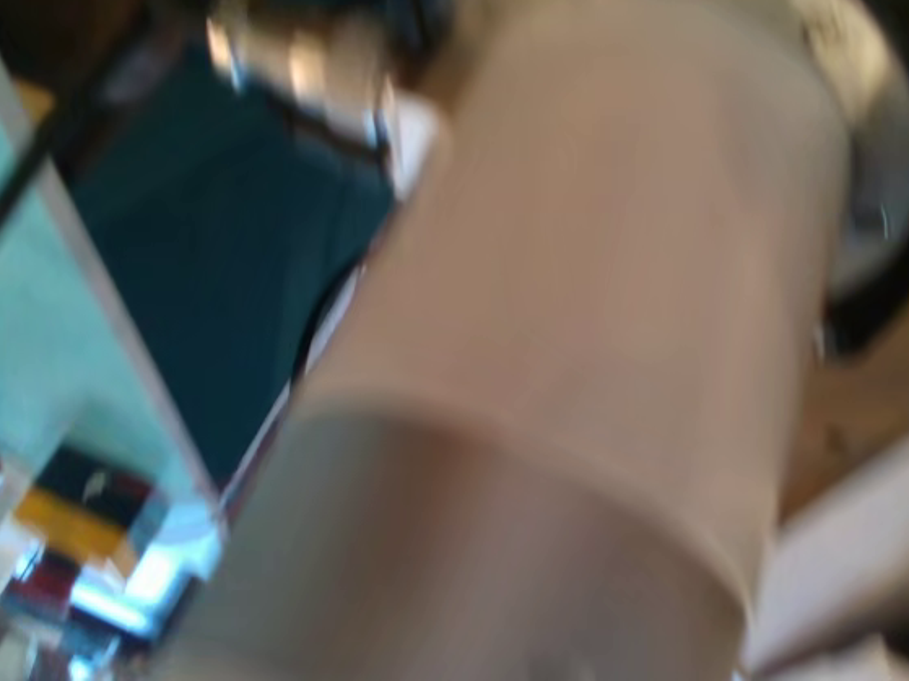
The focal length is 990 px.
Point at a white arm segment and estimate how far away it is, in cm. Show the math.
Position in the image: (621, 275)
Endpoints: (354, 300), (775, 517)
Size in the image = √((775 - 354)² + (517 - 300)²) = 474 px
Real size ≈ 8.0 cm
Distance from the camera = focal length · real size / size in the image = 990 · 8.0 / 474 = 16.7 cm
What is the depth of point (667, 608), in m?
0.141
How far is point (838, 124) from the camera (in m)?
0.202
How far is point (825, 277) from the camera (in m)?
0.192
